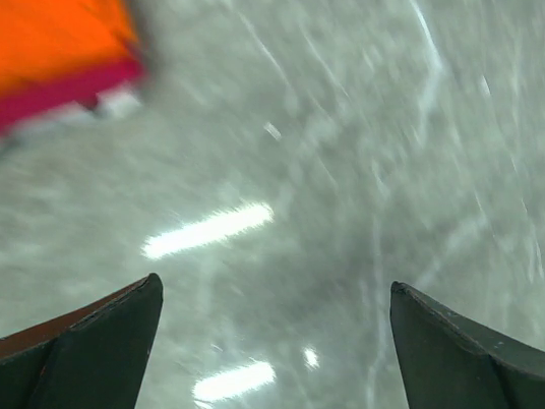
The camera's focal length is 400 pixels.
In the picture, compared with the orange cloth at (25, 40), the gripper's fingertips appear lower.
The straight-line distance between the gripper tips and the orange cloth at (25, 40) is 236 mm.
